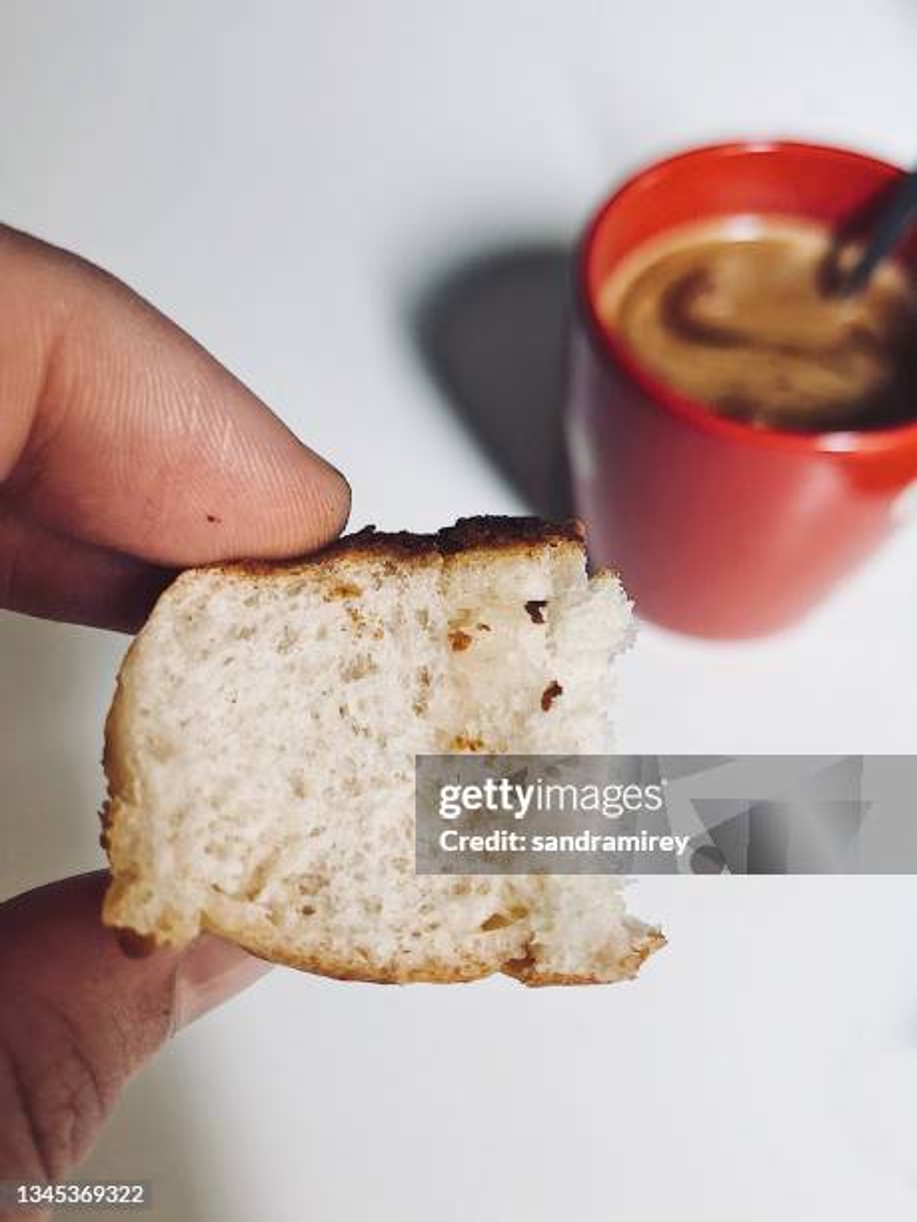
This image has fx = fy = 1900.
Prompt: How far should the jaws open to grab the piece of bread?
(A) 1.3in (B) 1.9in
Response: B

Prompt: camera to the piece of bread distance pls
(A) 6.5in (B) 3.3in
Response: A

